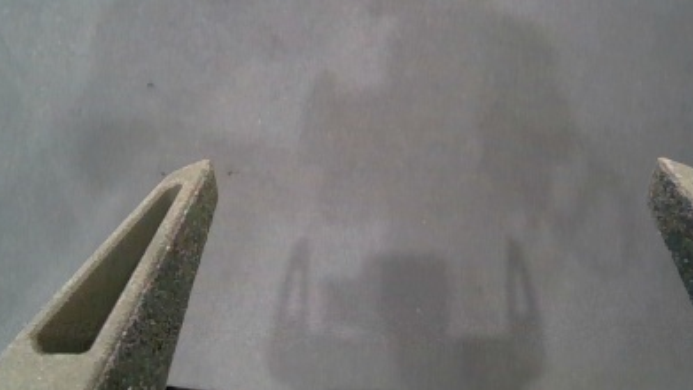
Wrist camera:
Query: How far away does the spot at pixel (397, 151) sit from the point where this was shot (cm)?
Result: 28.2 centimetres.
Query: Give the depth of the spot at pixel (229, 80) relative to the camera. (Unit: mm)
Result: 289 millimetres.
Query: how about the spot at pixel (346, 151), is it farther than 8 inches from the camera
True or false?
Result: True.
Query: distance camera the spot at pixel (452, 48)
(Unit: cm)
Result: 28.5 centimetres.
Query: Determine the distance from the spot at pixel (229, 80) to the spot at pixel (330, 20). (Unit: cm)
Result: 5.8 centimetres.
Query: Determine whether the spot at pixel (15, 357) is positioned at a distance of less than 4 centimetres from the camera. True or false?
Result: False.
